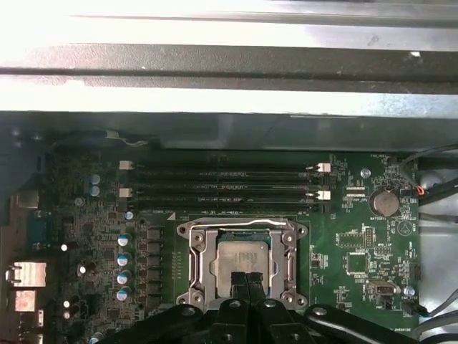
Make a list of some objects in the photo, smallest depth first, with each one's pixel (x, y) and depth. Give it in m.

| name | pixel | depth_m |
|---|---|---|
| black cable | [441, 149] | 0.196 |
| black cable | [424, 328] | 0.204 |
| black cable | [421, 310] | 0.212 |
| metal CPU socket | [220, 247] | 0.215 |
| black RAM slot | [146, 204] | 0.222 |
| black RAM slot | [149, 167] | 0.223 |
| black RAM slot | [164, 185] | 0.223 |
| black RAM slot | [215, 176] | 0.224 |
| green motherboard | [358, 254] | 0.226 |
| black cable | [440, 191] | 0.236 |
| black cable | [450, 219] | 0.242 |

